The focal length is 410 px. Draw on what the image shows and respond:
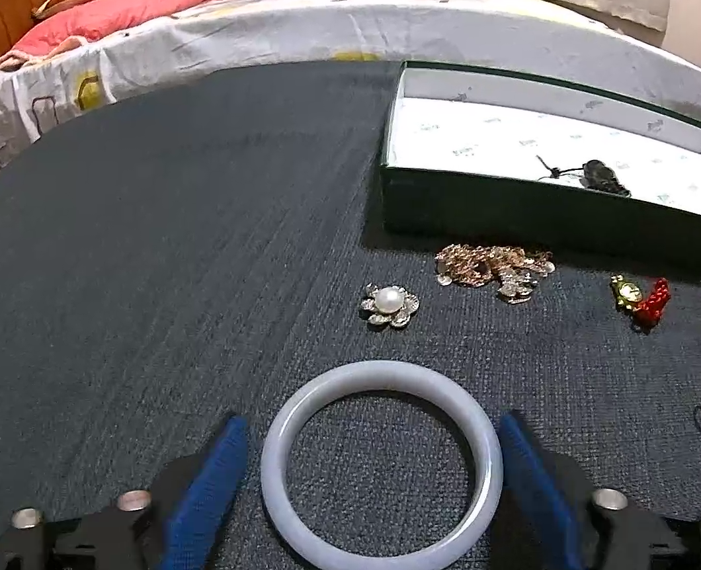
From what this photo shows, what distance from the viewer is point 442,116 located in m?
0.294

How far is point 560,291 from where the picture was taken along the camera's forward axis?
159 mm

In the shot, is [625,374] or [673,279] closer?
[625,374]

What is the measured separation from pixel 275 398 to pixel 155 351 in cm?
5.5

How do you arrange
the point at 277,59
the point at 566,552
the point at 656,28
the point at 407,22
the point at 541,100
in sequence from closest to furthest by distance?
the point at 566,552
the point at 541,100
the point at 407,22
the point at 277,59
the point at 656,28

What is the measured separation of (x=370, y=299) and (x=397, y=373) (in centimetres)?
3.8

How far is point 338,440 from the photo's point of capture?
0.385ft

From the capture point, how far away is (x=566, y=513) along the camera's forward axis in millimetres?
64

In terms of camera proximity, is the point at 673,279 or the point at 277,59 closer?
the point at 673,279

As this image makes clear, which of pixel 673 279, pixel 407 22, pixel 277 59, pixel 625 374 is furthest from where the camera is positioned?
pixel 277 59

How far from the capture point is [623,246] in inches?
6.52

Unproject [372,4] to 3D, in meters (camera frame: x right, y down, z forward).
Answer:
(0.026, -0.427, 0.514)

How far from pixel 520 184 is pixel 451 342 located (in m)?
0.073

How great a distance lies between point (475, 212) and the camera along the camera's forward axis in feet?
0.561

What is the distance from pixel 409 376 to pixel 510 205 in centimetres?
9.0

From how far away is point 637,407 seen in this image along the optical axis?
11.6 centimetres

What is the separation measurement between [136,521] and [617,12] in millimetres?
2185

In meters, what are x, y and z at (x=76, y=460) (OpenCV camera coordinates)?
(-0.098, 0.059, 0.110)

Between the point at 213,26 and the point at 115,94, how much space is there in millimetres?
245

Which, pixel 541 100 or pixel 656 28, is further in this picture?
pixel 656 28

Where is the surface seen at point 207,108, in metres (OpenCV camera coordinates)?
(-0.135, -0.167, 0.342)

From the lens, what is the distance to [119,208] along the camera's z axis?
0.225 m

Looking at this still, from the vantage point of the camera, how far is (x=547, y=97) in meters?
0.304
